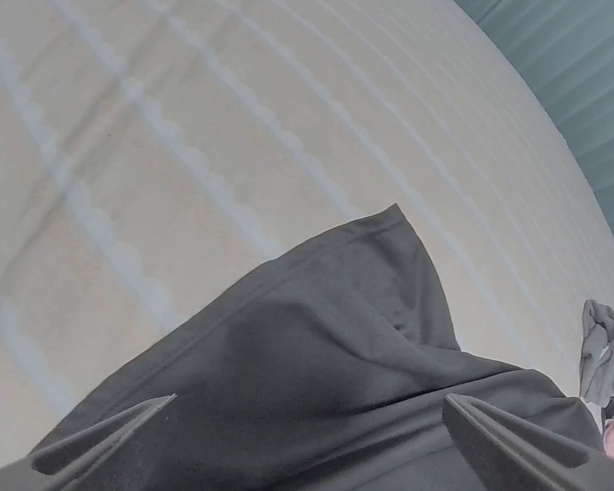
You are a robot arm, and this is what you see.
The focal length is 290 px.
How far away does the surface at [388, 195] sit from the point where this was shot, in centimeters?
approx. 25.6 cm
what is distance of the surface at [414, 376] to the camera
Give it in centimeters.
approx. 18.6 cm
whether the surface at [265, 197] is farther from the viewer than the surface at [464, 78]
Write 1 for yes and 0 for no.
0
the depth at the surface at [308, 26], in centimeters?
approx. 30.3 cm
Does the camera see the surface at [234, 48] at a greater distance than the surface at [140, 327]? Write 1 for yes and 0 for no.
1
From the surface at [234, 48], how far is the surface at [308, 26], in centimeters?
approx. 12.2 cm
